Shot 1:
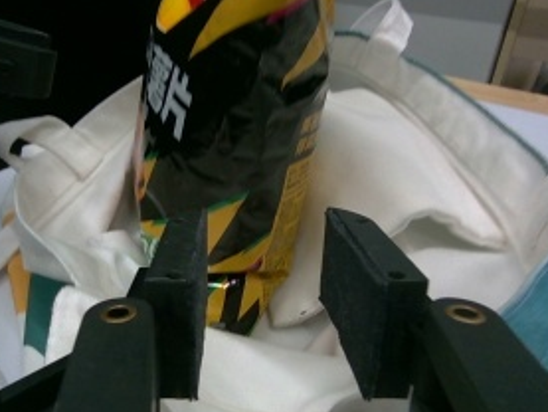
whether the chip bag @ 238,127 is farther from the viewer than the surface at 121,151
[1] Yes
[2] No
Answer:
[2] No
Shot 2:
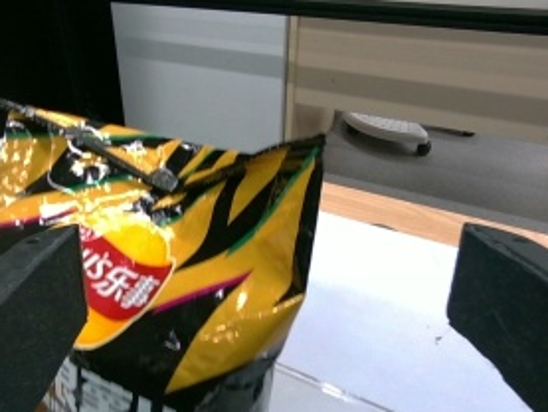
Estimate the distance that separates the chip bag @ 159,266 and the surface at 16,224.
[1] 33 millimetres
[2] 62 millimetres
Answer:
[2] 62 millimetres
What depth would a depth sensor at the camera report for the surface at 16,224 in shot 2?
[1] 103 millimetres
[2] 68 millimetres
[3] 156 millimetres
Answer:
[3] 156 millimetres
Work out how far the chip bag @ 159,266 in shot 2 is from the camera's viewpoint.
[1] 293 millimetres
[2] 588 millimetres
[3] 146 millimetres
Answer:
[3] 146 millimetres
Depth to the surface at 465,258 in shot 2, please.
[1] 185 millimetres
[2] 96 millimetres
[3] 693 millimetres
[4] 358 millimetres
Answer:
[2] 96 millimetres
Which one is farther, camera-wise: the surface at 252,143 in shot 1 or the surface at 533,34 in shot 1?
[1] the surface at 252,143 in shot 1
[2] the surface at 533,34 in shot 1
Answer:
[2] the surface at 533,34 in shot 1
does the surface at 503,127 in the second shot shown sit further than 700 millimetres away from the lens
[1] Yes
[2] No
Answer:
[1] Yes
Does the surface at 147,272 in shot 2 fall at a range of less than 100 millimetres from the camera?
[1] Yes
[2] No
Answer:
[2] No
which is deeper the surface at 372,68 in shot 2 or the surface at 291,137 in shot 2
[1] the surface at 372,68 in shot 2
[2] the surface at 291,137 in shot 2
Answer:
[2] the surface at 291,137 in shot 2
